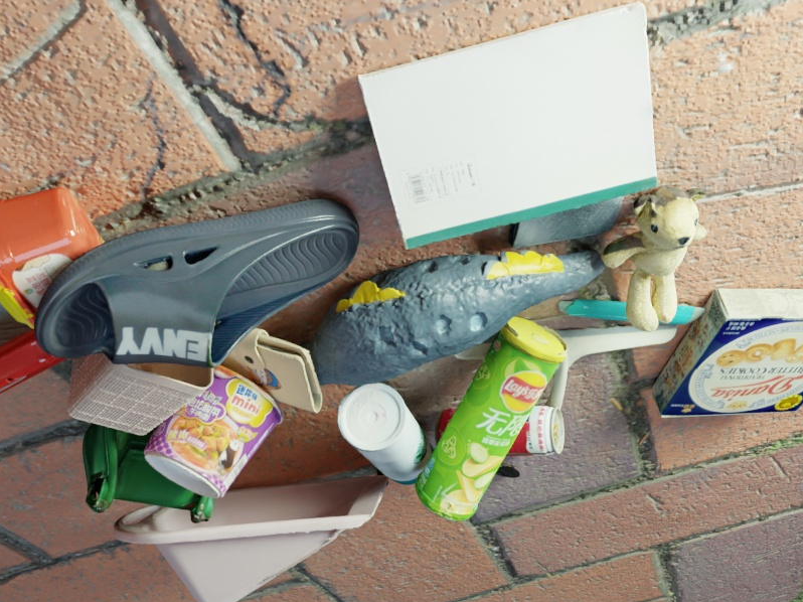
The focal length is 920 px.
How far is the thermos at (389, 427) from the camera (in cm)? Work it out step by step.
Opposite edges: (347, 394), (422, 470)
Physical size parallel to the image plane ≈ 11.2 cm
Size in the image = √((422 − 347)² + (470 − 394)²) = 107 px
Distance = focal length × physical size ÷ size in the image = 920 × 11.2 ÷ 107 = 96.3 cm
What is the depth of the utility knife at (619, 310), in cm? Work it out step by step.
Opposite edges: (559, 308), (700, 315)
Physical size parallel to the image plane ≈ 14.4 cm
Size in the image = √((700 − 559)² + (315 − 308)²) = 141 px
Distance = focal length × physical size ÷ size in the image = 920 × 14.4 ÷ 141 = 94.0 cm
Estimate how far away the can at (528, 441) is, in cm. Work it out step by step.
Opposite edges: (436, 430), (565, 430)
Physical size parallel to the image plane ≈ 14.0 cm
Size in the image = 565 − 436 = 129 px
Distance = focal length × physical size ÷ size in the image = 920 × 14.0 ÷ 129 = 99.8 cm
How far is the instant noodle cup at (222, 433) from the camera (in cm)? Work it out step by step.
Opposite edges: (252, 382), (175, 484)
Physical size parallel to the image plane ≈ 12.1 cm
Size in the image = √((252 − 175)² + (484 − 382)²) = 128 px
Distance = focal length × physical size ÷ size in the image = 920 × 12.1 ÷ 128 = 87.0 cm
